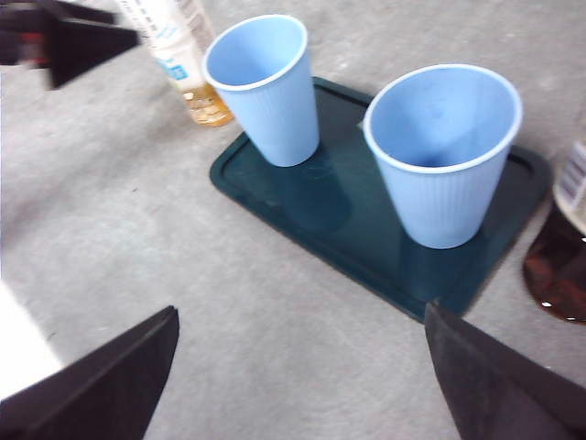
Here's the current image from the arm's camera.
How much should the end effector move right or left, up or down, and forward or back to get to the cup at pixel 442,126?
Right 0.097 m, up 0.029 m and forward 0.184 m
Robot, is the bottle at pixel 174,27 under 0.1 m from your finger tips?
No
How far are the pincers' tips from the tray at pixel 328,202?
About 0.237 m
